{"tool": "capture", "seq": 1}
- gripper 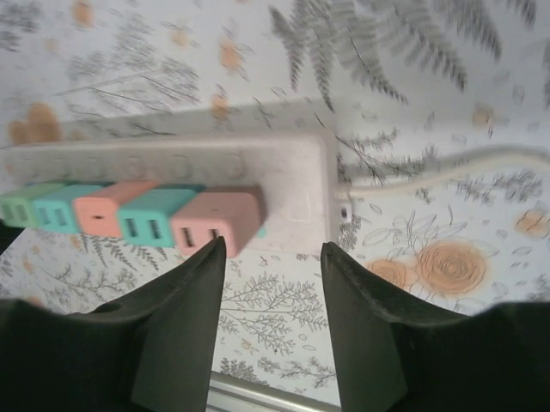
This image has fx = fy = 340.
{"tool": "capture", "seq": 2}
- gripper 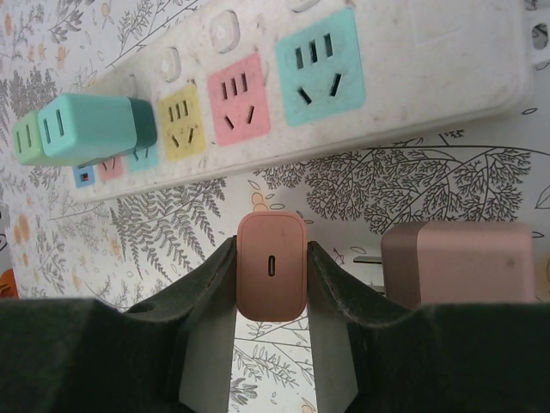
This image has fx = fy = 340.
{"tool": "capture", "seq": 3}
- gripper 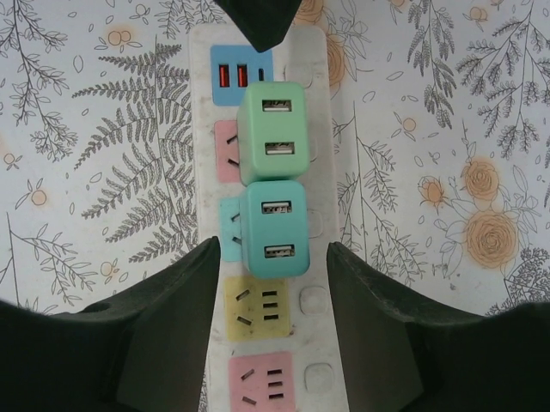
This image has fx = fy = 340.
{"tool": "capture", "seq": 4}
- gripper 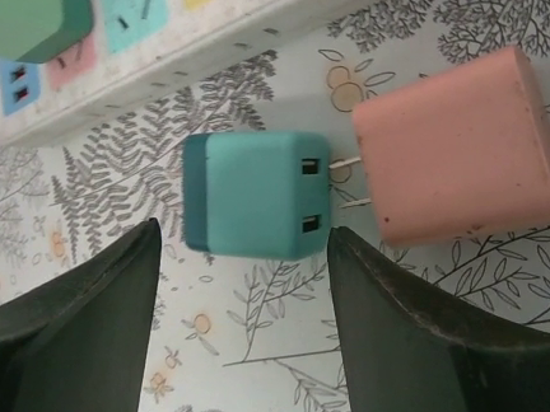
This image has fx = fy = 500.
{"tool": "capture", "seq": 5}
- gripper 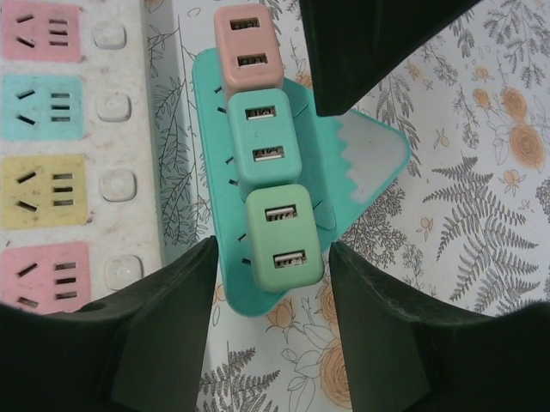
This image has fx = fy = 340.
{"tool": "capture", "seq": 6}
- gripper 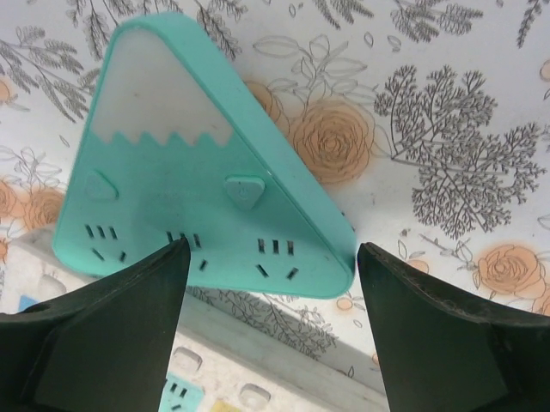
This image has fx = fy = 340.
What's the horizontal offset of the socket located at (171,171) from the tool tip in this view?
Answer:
left by 38mm
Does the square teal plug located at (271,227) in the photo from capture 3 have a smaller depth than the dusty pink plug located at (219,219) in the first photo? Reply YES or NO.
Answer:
YES
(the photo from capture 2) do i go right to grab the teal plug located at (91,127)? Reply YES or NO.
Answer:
NO
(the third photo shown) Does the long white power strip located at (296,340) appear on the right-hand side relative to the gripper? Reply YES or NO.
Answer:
YES
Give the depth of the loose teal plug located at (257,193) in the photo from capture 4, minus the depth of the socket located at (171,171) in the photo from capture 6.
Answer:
24mm
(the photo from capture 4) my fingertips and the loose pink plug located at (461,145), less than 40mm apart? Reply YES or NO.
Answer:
NO
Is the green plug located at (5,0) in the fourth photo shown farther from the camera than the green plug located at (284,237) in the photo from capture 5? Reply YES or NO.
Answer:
YES
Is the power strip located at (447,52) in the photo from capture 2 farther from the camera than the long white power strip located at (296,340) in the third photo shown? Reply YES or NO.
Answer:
NO
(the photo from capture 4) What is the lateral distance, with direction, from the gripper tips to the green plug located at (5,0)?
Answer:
left by 81mm
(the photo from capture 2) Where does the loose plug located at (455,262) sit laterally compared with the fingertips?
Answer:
right by 60mm
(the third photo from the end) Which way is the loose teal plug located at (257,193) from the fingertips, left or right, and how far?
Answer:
right by 4mm
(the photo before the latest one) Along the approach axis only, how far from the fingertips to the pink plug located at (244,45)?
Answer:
63mm
